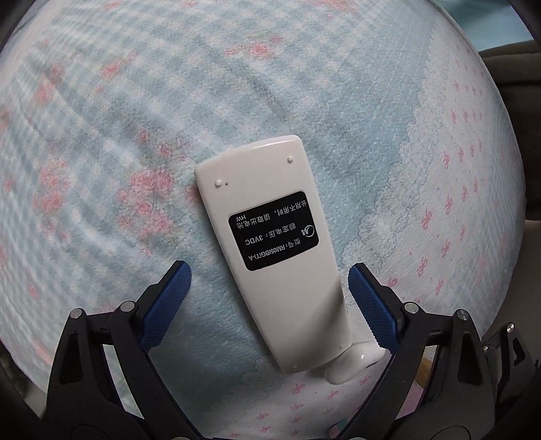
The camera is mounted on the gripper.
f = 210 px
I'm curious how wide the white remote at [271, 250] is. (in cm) approx. 4.8 cm
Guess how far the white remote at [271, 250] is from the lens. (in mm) approx. 89 mm
